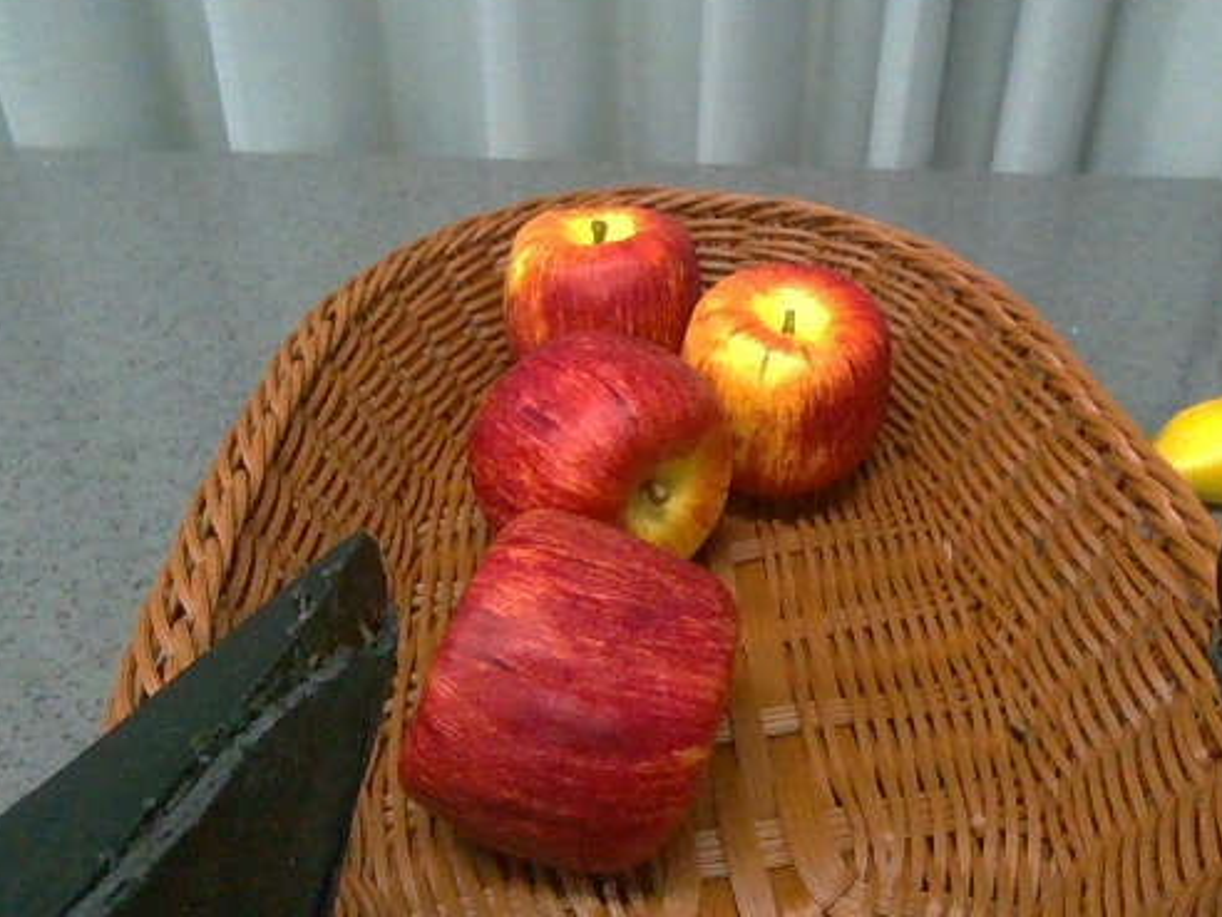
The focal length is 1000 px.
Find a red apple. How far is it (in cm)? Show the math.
Location: (786, 339)
Edge pixels: (757, 266), (839, 480)
Apparent size = sqrt((839 - 757)^2 + (480 - 266)^2) = 229 px
Real size ≈ 7.2 cm
Distance from the camera = focal length * real size / apparent size = 1000 * 7.2 / 229 = 31.4 cm
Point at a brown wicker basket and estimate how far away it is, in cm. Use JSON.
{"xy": [979, 724], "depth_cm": 25.0}
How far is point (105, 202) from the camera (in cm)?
54.9
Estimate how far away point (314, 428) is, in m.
0.283
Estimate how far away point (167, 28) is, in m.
0.633
